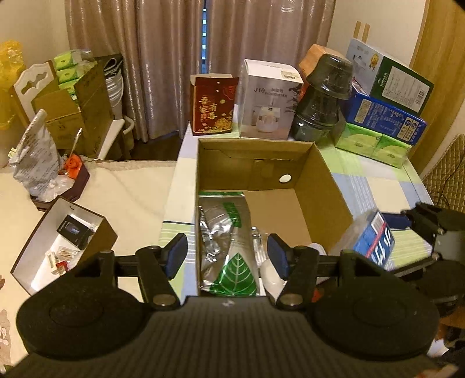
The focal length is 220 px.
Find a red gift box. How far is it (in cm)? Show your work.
Location: (214, 104)
Edges: (192, 104), (234, 104)
Apparent size = 234 - 192 = 42 px
True size ≈ 10.1 cm
Depth = focal length × true size / apparent size = 220 × 10.1 / 42 = 52.9 cm
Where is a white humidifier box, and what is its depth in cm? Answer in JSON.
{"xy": [270, 99], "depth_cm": 48.8}
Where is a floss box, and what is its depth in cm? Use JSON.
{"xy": [376, 241], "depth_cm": 17.2}
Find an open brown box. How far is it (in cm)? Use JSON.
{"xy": [58, 241], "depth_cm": 57.1}
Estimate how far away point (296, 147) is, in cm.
37.4
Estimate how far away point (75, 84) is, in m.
0.66
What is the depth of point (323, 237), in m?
0.34
